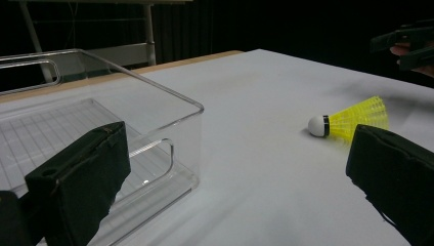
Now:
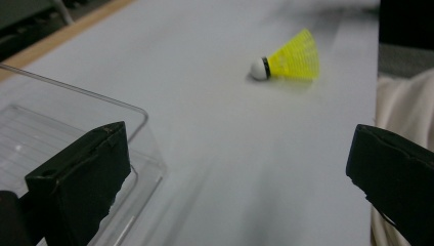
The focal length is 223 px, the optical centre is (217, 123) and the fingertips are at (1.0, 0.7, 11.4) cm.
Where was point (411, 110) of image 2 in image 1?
out of view
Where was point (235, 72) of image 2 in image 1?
[291, 125]
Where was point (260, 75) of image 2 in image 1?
[317, 130]
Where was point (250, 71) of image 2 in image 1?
[307, 126]
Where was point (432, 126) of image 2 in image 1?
out of view
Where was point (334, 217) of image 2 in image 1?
out of view
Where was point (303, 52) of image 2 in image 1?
[370, 115]
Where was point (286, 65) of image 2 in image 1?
[348, 124]
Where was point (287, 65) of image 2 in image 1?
[349, 125]
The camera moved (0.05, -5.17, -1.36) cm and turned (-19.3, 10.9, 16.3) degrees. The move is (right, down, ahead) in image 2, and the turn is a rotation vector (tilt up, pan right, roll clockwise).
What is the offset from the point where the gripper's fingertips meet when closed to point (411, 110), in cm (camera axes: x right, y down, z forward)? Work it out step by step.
Same point in image 1: out of view, so can't triangulate
Depth by eye ≈ 25.3 cm
Right of the camera ≈ 22.4 cm
Down from the camera ≈ -1.5 cm
Offset = (right, down, depth) - fingertips = (22.4, -1.5, 25.3) - (1.0, 0.7, 11.4) = (21.4, -2.2, 13.9) cm
Would closing now pinch that exact spot? no
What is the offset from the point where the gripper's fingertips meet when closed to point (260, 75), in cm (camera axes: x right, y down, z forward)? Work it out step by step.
Same point in image 1: (317, 130)
Lens distortion: small
With the camera's turn undone = (317, 130) rotated by (19.3, -10.9, -16.3) degrees = (262, 32)
Parallax in y = 32 - 75 = -43 px
Pixels from centre = 32 - 123 = -91 px
Depth = (focal length · move down - pixels from centre · move ahead) / parallax = (223 · (-5.17) - (-91) · (-1.36)) / (-43) = (-1152.91 - 123.76) / (-43) = -1276.67 / (-43) = 29.7 cm
Right of the camera = (x - centre x) · depth / focal length = (260 - 217) · 29.7 / 223 = 5.7 cm
Down from the camera = (y - centre y) · depth / focal length = (75 - 123) · 29.7 / 223 = -6.4 cm
Offset = (right, down, depth) - fingertips = (5.7, -6.4, 29.7) - (1.0, 0.7, 11.4) = (4.7, -7.1, 18.3) cm
Would closing now pinch that exact spot? no
